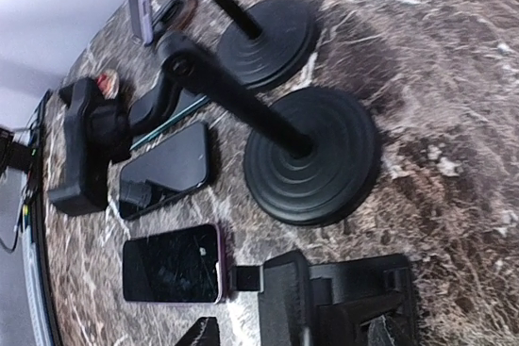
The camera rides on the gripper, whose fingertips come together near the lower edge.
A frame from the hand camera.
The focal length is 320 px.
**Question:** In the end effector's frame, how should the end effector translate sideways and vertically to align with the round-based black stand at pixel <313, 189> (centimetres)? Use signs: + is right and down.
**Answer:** 1.4, 2.4

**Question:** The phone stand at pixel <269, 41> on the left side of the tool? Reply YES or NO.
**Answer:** YES

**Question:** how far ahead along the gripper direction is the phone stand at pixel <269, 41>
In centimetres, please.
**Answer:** 24.6

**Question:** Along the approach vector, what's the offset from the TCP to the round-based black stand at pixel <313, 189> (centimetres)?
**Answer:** 13.7

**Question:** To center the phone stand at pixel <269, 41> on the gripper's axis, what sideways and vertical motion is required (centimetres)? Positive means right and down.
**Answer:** -2.3, -7.3

